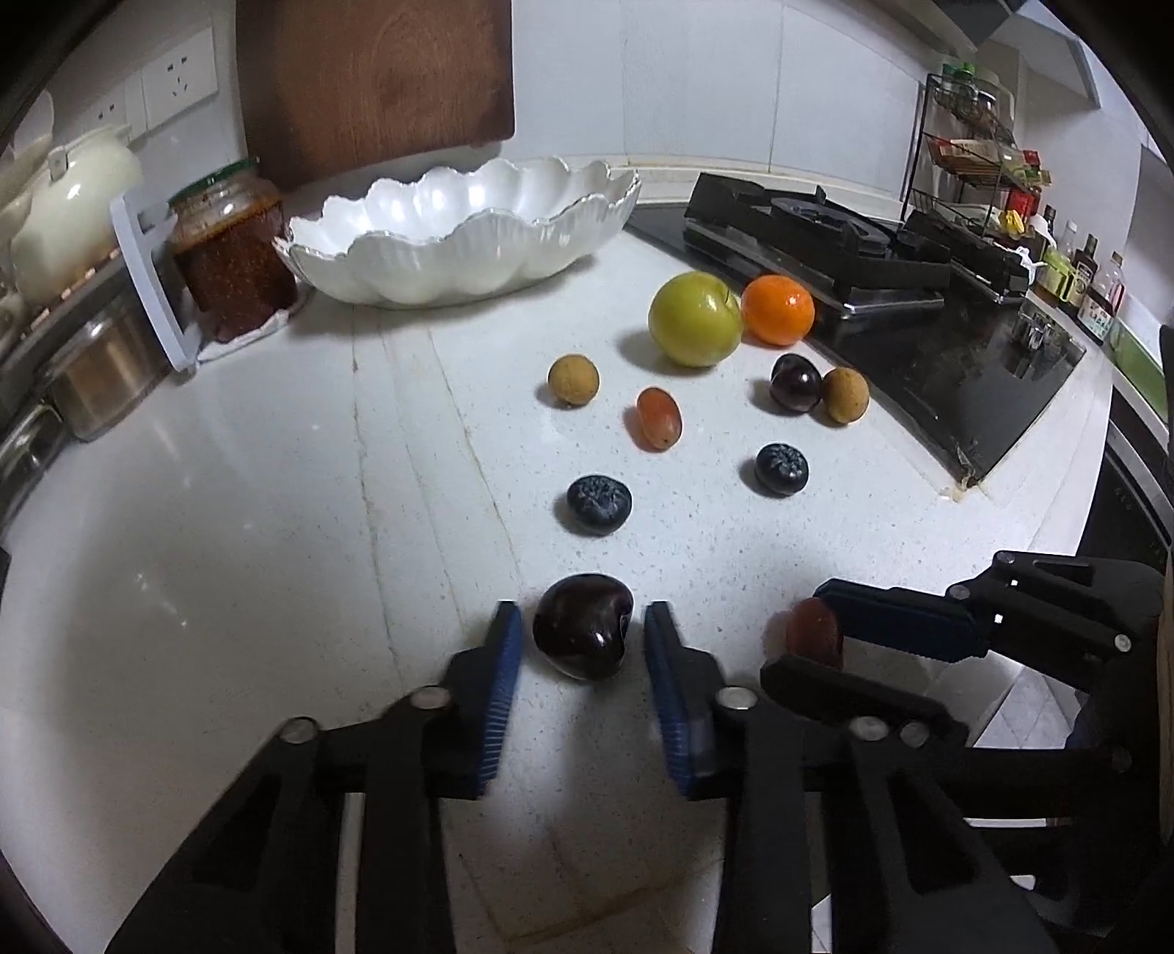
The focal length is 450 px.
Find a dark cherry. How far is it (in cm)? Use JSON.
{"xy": [580, 621], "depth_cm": 11.0}
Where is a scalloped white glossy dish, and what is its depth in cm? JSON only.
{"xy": [450, 236], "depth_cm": 19.7}
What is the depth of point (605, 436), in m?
0.19
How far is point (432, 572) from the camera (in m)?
0.15
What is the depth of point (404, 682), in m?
0.12
